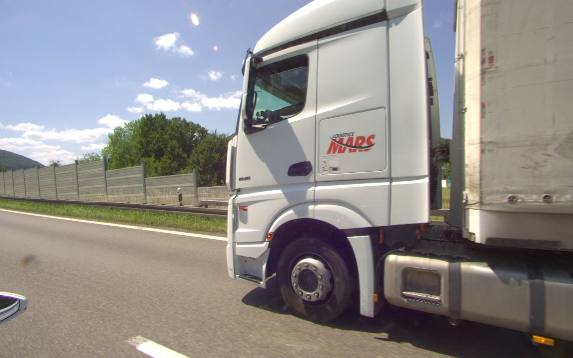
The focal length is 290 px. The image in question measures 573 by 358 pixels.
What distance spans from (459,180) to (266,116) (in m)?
2.11

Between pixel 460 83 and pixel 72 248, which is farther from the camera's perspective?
pixel 72 248

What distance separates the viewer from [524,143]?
2.26 meters

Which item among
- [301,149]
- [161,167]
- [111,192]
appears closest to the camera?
[301,149]

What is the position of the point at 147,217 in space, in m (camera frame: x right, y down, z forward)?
(-5.40, 1.21, 11.38)

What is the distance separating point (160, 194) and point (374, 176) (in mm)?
14158

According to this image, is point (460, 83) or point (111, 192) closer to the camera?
point (460, 83)

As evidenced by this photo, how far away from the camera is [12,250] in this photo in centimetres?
707

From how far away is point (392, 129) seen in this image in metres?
2.83

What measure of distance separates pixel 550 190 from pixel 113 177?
19.5m

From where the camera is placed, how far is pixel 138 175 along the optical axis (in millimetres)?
15875

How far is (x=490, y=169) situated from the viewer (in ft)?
8.24

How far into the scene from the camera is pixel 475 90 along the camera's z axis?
3212mm

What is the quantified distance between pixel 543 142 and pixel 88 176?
73.8 feet

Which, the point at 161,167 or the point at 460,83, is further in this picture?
the point at 161,167

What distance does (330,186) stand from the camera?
10.3 ft

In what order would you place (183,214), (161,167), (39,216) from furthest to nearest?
(161,167)
(39,216)
(183,214)

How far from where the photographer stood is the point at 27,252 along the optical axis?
6.81 m

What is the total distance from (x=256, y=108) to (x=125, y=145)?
248ft

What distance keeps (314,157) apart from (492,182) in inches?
64.1

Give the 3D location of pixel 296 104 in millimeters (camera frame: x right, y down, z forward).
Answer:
(114, -876, 3349)

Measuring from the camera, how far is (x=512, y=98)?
2.30 m

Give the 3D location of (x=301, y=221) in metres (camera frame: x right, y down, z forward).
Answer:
(0.16, 0.39, 3.24)
